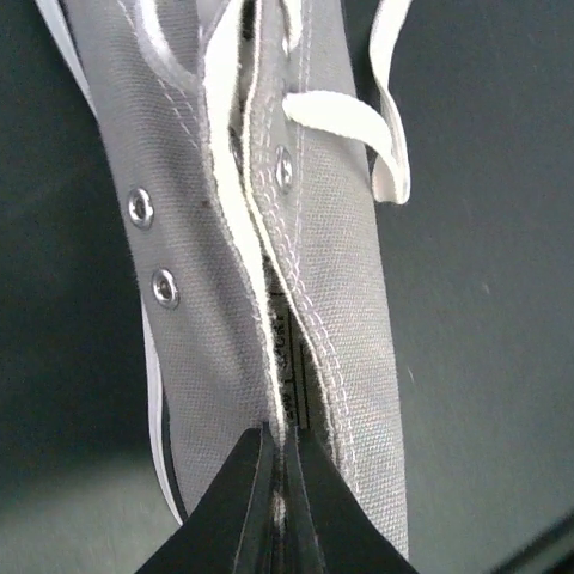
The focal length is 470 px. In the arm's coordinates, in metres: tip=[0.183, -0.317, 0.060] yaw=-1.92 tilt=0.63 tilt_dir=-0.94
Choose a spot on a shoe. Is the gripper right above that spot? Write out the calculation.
Shoe: at (234, 124)
Where the gripper would land: (277, 451)
Error right in the image ≈ -0.013 m
Error up in the image ≈ 0.062 m
Image right, in the arm's axes = (cos(yaw), sin(yaw)) = (cos(-1.92), sin(-1.92)) = (-0.342, -0.940)
Image up, in the arm's axes = (-sin(yaw), cos(yaw)) = (0.940, -0.342)
Move = error right × image right + error up × image up = -0.013 × (-0.342, -0.940) + 0.062 × (0.940, -0.342) = (0.063, -0.009) m
Goal = tip + move = (0.183, -0.317) + (0.063, -0.009) = (0.246, -0.326) m
Distance to move = √(0.063² + (-0.009)²) = 0.064 m
Lined up (within 0.02 m)? 0.064 ≥ 0.02, so no
